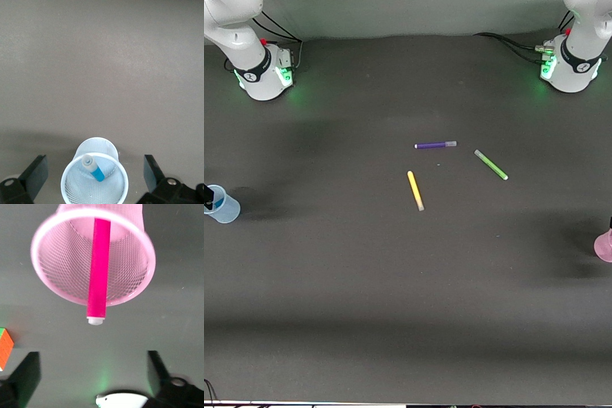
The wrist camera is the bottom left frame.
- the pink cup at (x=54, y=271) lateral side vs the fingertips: Left.
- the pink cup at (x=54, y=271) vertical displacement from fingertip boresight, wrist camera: Up by 7.4 cm.
